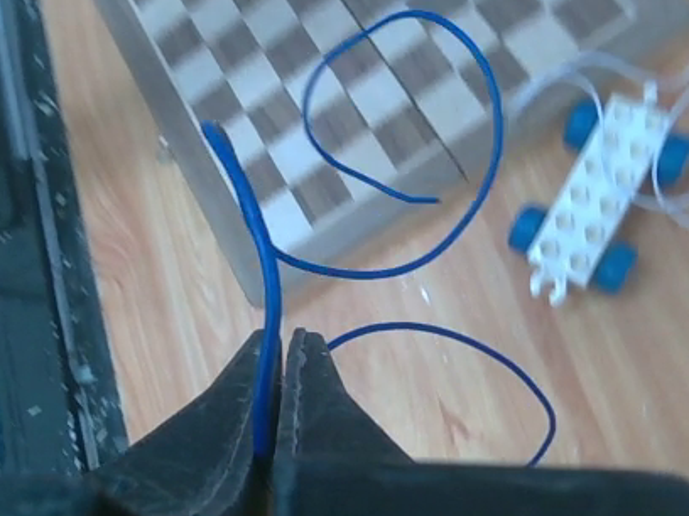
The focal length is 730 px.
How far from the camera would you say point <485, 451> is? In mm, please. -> It's roughly 391 millimeters from the lens.
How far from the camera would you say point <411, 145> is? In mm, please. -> It's roughly 415 millimeters from the lens.
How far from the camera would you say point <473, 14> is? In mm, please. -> It's roughly 420 millimeters from the lens.
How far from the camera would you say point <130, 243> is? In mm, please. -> It's roughly 492 millimeters from the lens.
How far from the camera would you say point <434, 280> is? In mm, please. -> It's roughly 420 millimeters from the lens.
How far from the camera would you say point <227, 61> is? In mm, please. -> It's roughly 468 millimeters from the lens.
